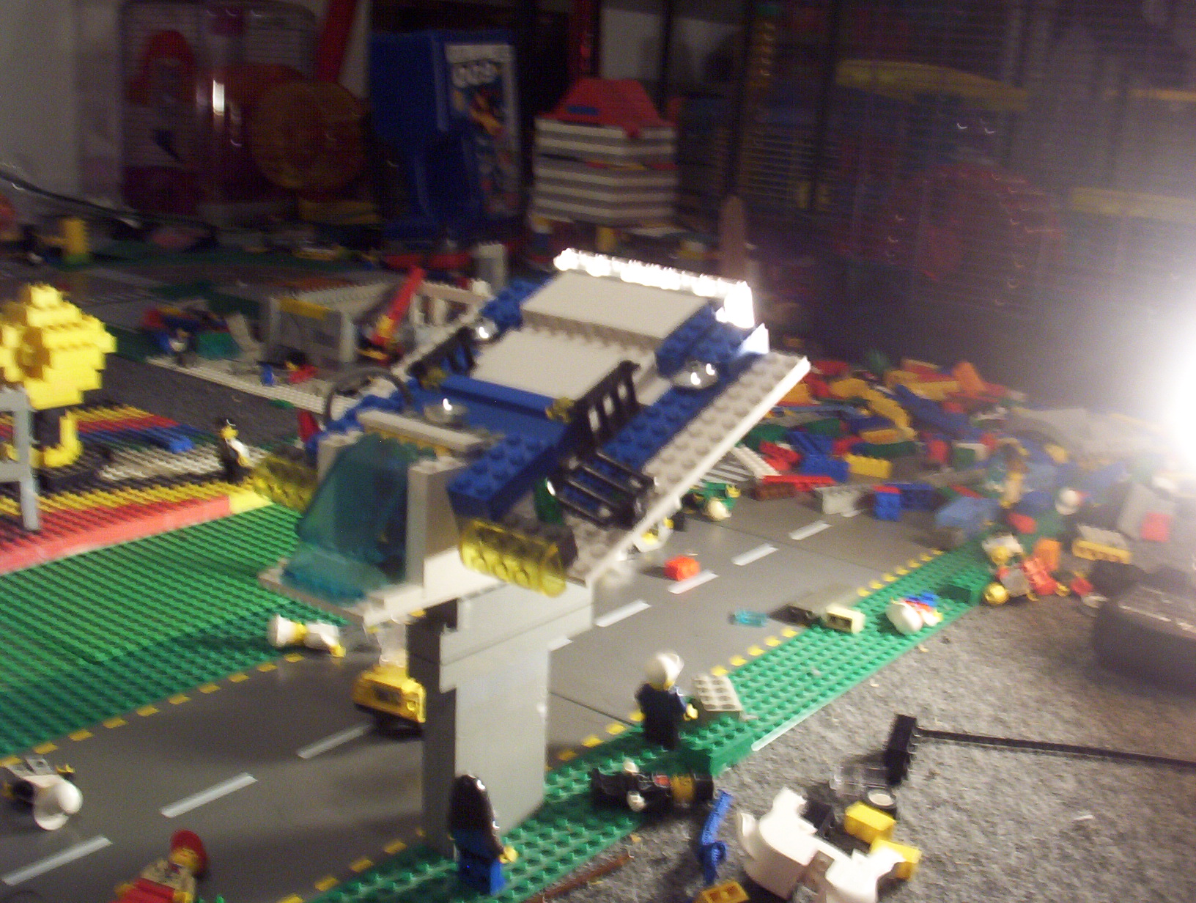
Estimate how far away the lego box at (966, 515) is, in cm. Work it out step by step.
Edges: (938, 510), (993, 521)
Real size ≈ 3.5 cm
Apparent size = √((993 - 938)² + (521 - 510)²) = 56 px
Focal length ≈ 1350 px
Distance from the camera = focal length × real size / apparent size = 1350 × 3.5 / 56 = 84.4 cm
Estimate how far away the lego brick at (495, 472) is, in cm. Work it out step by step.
Edges: (457, 515), (539, 440)
Real size ≈ 3.3 cm
Apparent size = √((539 - 457)² + (515 - 440)²) = 111 px
Distance from the camera = focal length × real size / apparent size = 1350 × 3.3 / 111 = 40.1 cm
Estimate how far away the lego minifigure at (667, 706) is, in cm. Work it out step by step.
Edges: (652, 657), (677, 745)
Real size ≈ 3.8 cm
Apparent size = √((677 - 652)² + (745 - 657)²) = 91 px
Distance from the camera = focal length × real size / apparent size = 1350 × 3.8 / 91 = 56.4 cm
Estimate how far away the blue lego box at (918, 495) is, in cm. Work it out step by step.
Edges: (889, 485), (940, 502)
Real size ≈ 3.6 cm
Apparent size = √((940 - 889)² + (502 - 485)²) = 54 px
Distance from the camera = focal length × real size / apparent size = 1350 × 3.6 / 54 = 90.0 cm
